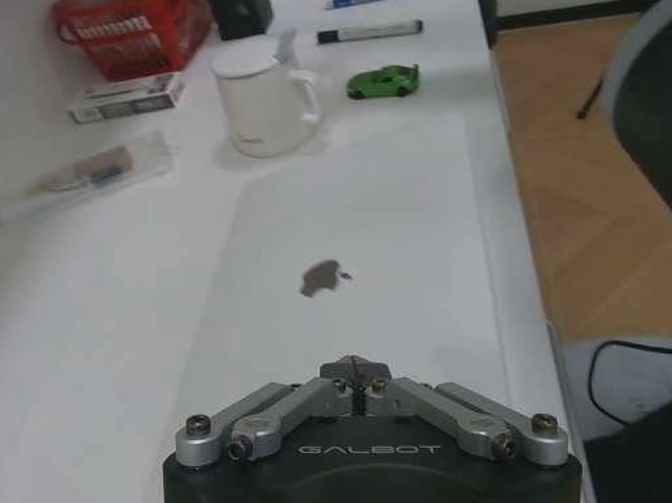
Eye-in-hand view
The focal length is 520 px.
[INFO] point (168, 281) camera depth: 45.4 centimetres
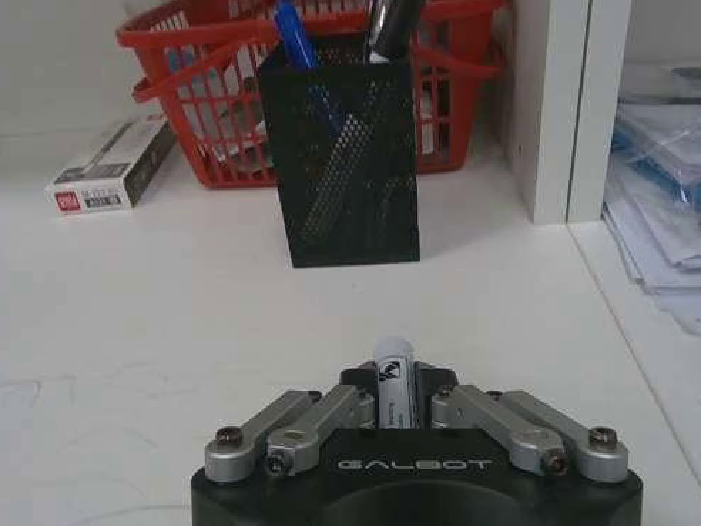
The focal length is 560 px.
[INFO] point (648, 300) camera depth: 25.5 centimetres
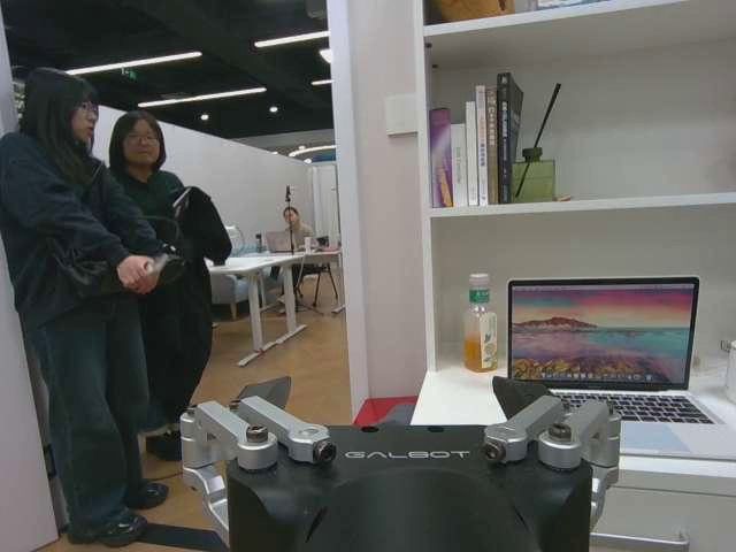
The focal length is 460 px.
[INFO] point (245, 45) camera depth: 596.2 centimetres
